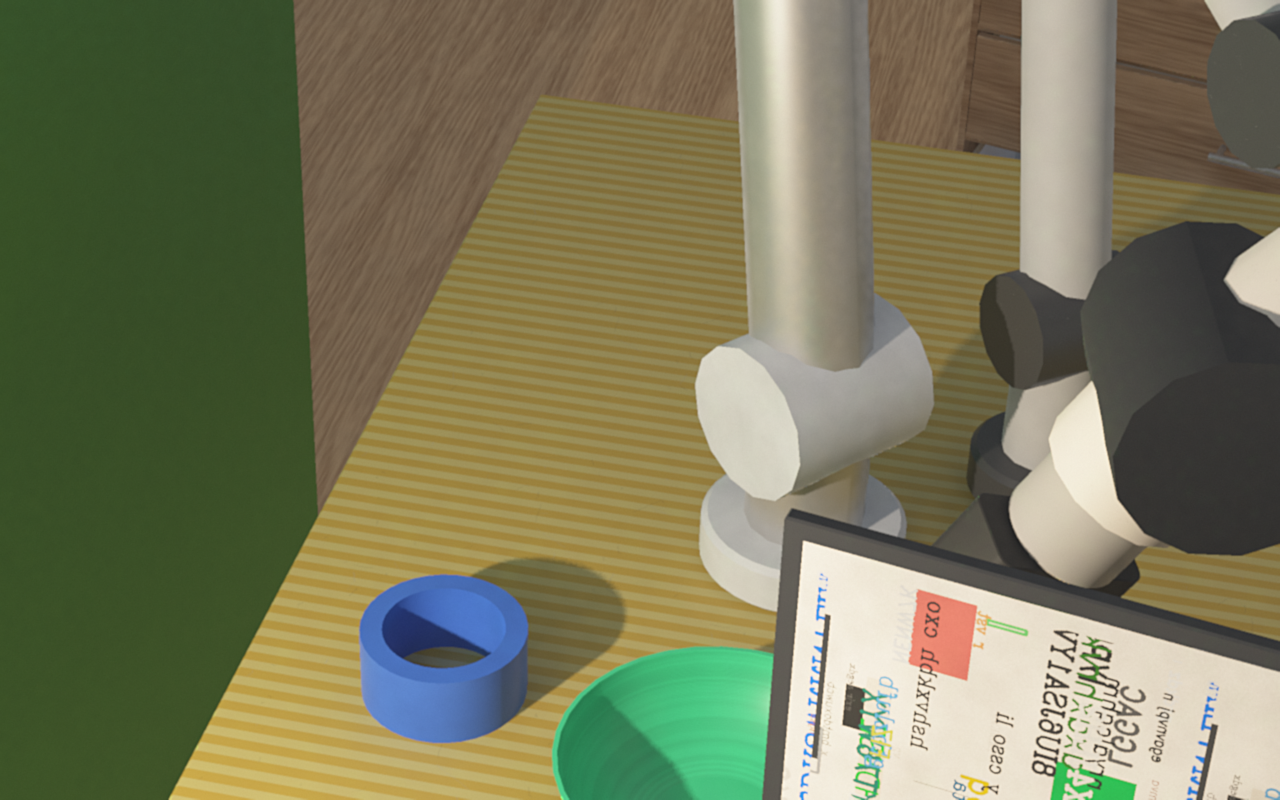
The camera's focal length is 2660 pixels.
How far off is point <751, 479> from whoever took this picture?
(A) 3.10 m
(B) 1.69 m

(B) 1.69 m

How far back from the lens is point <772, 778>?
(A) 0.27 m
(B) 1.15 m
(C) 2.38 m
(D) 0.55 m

(B) 1.15 m

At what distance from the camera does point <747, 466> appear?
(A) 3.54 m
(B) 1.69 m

(B) 1.69 m

